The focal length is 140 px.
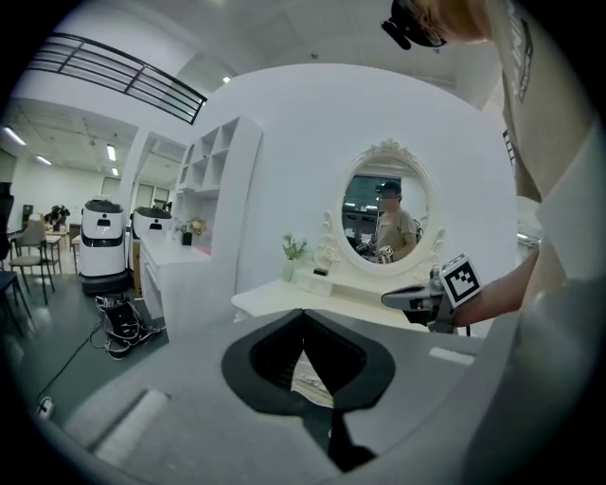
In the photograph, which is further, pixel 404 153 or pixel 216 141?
pixel 216 141

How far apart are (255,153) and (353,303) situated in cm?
131.3

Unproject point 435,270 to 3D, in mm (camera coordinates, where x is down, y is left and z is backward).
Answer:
(61, -269, -229)

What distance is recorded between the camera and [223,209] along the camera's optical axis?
3.085 feet

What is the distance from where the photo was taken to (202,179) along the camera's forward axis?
1247mm

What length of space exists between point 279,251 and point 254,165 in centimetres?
77.8

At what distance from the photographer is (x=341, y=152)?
0.804 meters

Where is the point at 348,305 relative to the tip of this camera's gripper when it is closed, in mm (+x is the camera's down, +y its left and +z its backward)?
(240, -197, -490)

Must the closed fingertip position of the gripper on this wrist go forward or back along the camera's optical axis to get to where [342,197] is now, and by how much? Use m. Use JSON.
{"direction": "forward", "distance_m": 0.628}

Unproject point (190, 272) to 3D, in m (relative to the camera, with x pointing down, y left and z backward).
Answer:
(0.205, 0.736, -0.781)

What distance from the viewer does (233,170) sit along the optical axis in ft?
3.089

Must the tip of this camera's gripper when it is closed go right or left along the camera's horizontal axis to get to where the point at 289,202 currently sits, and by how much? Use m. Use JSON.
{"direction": "left", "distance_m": 0.106}

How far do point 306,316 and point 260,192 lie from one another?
3.633ft

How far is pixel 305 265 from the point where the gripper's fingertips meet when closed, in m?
0.725

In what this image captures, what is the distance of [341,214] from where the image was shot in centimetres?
74.8

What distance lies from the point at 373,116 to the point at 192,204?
5.737 ft

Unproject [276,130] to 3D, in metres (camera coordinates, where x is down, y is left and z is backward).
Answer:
(-0.944, 0.235, -1.029)

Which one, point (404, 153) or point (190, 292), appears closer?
point (404, 153)

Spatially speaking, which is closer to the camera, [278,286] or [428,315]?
[428,315]

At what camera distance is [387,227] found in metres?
0.694

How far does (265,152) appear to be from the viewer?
106.3 cm

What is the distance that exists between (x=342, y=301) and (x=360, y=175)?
684 millimetres

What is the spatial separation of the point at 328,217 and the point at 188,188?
4.209 feet

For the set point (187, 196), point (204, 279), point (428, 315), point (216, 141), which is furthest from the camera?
point (187, 196)

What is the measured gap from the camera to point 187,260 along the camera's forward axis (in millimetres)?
801

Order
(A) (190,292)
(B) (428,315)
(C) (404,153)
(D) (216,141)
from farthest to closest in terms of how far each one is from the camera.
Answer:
(D) (216,141) > (A) (190,292) > (C) (404,153) > (B) (428,315)

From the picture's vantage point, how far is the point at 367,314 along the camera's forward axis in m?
0.527
